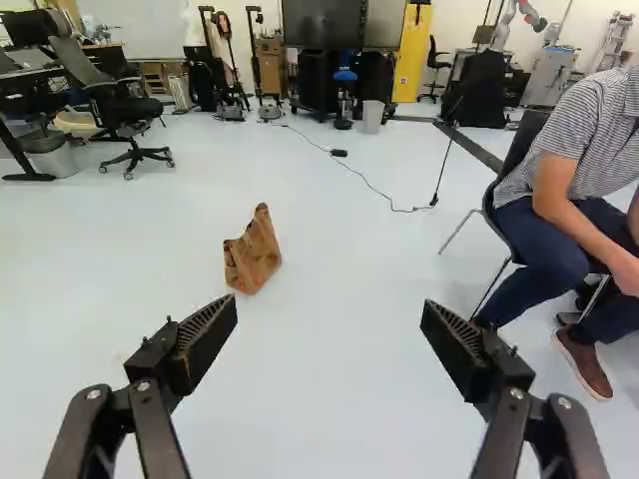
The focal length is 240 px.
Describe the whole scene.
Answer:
A crumpled brown paper bag sits on a pale, glossy floor in what looks like a lab or workshop, between two black gripper fingers in the foreground. A person in a patterned short-sleeved shirt and dark trousers is on the right. Office chairs, dark screens, a tall yellow cabinet and other equipment line the back of the room.
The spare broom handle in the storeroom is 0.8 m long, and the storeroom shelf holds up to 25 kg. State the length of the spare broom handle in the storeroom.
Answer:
The spare broom handle is 0.8 m long.
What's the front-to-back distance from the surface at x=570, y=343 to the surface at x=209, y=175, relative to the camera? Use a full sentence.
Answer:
Along the optical axis, the surface at x=209, y=175 lies beyond the surface at x=570, y=343 by 1.33 m.
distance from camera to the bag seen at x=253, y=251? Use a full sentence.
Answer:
Along the camera's viewing axis, the bag seen at x=253, y=251 is 1.23 m out.
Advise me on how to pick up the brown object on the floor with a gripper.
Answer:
Pinch its narrow upper end gently and lift slowly so that the thin material doesn't tear or get crushed.
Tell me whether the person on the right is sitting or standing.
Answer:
The person is sitting on a chair.
